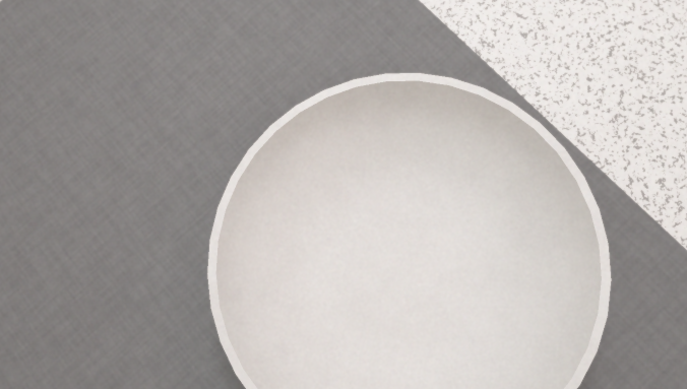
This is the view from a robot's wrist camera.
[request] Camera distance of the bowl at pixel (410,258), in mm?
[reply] 243 mm
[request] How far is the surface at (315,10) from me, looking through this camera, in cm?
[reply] 27.3 cm
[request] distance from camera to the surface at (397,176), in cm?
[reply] 24.9 cm
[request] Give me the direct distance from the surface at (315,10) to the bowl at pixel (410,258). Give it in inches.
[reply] 4.7 in
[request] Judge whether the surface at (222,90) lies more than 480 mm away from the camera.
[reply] Nope
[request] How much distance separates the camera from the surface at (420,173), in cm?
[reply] 24.7 cm
